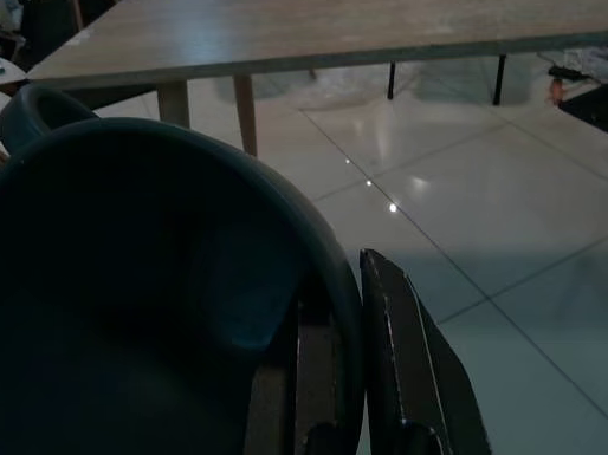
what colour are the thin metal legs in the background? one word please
black
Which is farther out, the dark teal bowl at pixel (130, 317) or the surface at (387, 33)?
The surface at (387, 33) is further away.
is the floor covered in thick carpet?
no, it's shiny tiles
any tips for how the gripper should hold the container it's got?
keep pinching it by the rim
